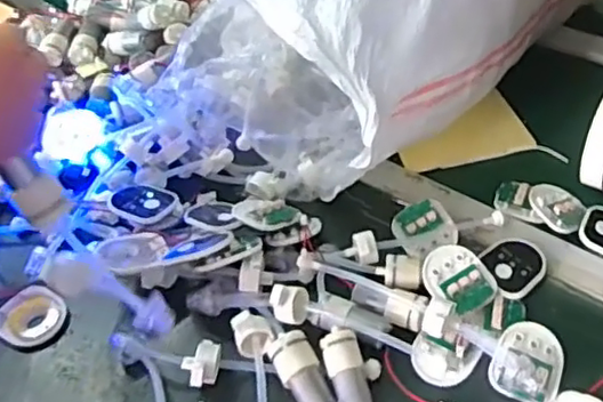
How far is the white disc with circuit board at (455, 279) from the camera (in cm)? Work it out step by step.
Edges: (422, 281), (496, 281)
True size ≈ 6.0 cm
Size in the image = 496 − 422 = 74 px
Focal length ≈ 680 px
Distance from the camera = focal length × true size / size in the image = 680 × 6.0 / 74 = 55.1 cm
